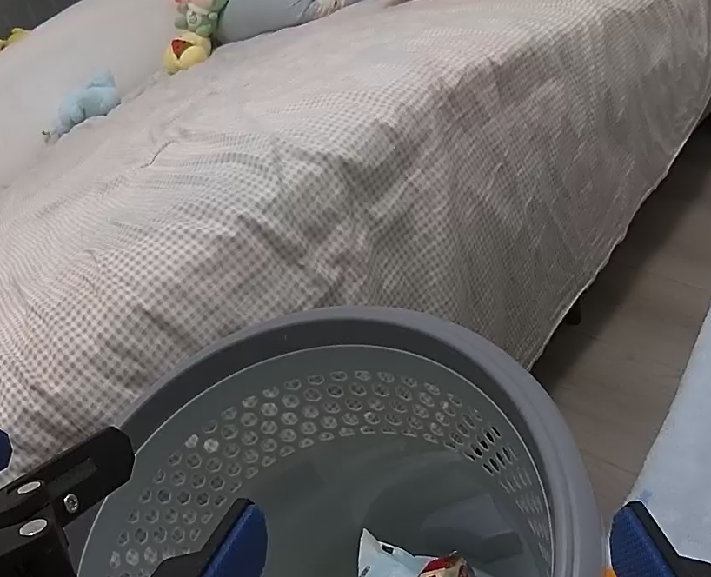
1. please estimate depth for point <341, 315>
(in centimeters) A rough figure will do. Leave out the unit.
27
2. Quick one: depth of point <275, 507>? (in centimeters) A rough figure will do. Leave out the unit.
34
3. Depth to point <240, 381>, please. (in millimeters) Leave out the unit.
297
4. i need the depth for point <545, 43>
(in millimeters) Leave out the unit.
544
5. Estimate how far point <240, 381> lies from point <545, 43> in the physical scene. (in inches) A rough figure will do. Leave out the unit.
20
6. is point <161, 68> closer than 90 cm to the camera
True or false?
False.
